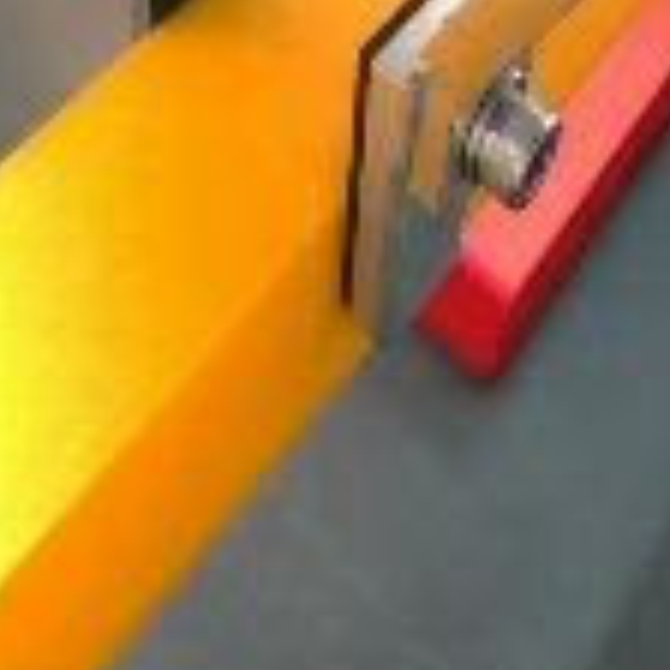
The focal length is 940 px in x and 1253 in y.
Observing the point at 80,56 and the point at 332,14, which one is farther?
the point at 80,56

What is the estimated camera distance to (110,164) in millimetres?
134

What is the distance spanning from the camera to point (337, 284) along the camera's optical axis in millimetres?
144

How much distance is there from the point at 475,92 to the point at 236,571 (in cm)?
29.8

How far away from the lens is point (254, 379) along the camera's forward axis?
13.4 cm

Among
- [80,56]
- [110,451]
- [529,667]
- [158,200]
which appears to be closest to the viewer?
[110,451]

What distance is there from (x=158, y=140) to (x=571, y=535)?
31.2 centimetres

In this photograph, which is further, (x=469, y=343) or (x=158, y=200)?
(x=469, y=343)

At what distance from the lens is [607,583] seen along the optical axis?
1.315 ft

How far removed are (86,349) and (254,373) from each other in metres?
0.026

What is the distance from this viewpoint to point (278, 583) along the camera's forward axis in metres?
0.388

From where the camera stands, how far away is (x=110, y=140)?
0.448 ft

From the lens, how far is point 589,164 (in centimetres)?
42.8

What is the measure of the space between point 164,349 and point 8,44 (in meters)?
0.447

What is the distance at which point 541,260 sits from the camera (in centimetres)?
41.1

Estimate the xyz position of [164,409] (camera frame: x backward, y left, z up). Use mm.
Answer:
(-115, 21, -7)

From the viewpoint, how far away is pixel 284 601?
1.262 feet

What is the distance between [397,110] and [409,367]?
1.079 ft

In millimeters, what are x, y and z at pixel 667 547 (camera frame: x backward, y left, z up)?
(-398, -136, -66)

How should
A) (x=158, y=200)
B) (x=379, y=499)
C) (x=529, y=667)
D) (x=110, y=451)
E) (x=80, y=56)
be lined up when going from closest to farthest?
1. (x=110, y=451)
2. (x=158, y=200)
3. (x=529, y=667)
4. (x=379, y=499)
5. (x=80, y=56)

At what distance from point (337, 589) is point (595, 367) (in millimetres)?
149

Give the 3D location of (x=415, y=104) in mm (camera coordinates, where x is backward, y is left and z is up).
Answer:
(-114, -9, 21)

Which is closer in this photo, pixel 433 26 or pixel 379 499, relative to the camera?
pixel 433 26
